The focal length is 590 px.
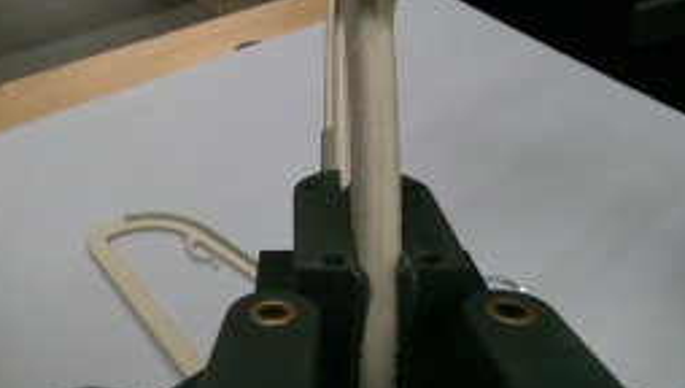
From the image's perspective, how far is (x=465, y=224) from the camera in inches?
16.92

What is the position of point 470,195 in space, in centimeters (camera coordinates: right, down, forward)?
(9.6, 0.1, 45.3)

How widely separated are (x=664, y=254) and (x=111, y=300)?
1.237ft

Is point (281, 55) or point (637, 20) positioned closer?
point (637, 20)

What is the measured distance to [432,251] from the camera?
84 millimetres

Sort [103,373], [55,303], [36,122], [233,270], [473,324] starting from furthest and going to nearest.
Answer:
[36,122]
[233,270]
[55,303]
[103,373]
[473,324]

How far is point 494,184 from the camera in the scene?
0.465m

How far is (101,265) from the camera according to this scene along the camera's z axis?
0.360m

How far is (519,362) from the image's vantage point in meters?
0.064

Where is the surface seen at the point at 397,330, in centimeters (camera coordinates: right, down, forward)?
(0.7, 1.9, 8.1)

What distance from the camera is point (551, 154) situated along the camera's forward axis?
50.2cm

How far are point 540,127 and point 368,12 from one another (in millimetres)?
474

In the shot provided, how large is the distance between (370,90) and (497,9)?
3.817ft

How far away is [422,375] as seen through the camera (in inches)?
3.16

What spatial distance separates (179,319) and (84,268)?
0.073 meters

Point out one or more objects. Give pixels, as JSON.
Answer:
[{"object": "clamped cream hanger", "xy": [373, 106]}]

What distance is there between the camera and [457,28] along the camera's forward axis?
2.131 ft

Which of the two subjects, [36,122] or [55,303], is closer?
[55,303]
